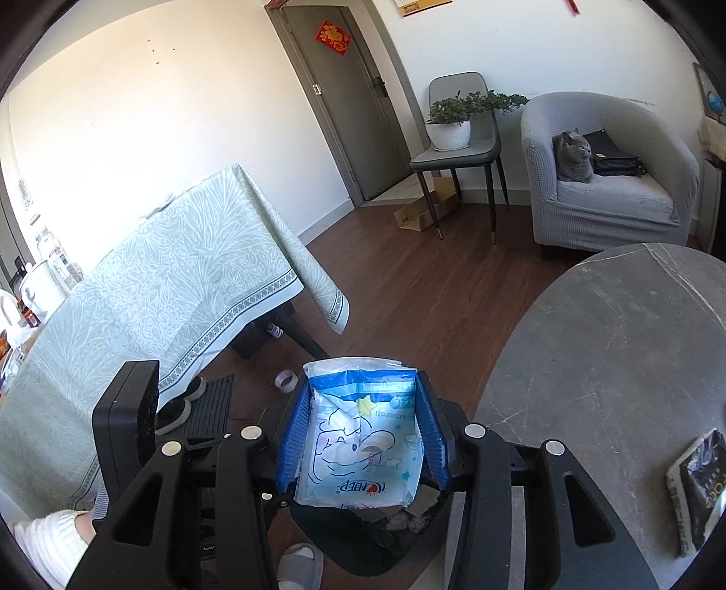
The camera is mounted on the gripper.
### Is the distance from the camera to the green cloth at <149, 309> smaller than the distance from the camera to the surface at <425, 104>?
Yes.

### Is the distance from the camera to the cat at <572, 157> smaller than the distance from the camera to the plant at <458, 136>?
Yes.

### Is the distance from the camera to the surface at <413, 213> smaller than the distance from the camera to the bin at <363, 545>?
No.

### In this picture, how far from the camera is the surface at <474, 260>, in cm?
About 115.6 cm.

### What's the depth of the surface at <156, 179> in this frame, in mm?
About 1196 mm.

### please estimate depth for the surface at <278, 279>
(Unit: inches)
About 20.3 in.

